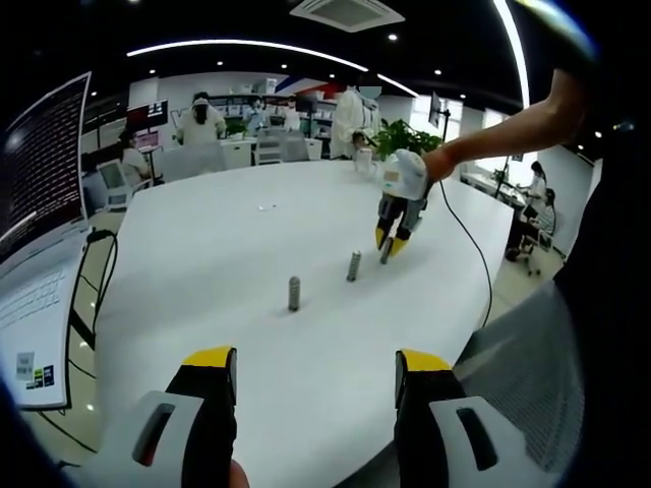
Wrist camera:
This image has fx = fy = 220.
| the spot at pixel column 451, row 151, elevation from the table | 24.7 centimetres |
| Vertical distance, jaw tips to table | 13.2 centimetres |
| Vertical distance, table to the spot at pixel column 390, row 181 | 17.6 centimetres |
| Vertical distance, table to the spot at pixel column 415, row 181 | 18.6 centimetres |
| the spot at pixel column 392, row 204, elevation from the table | 12.2 centimetres |
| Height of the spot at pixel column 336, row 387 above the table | 0.0 centimetres |
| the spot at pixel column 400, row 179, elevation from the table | 18.4 centimetres |
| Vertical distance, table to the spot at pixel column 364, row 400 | 0.0 centimetres |
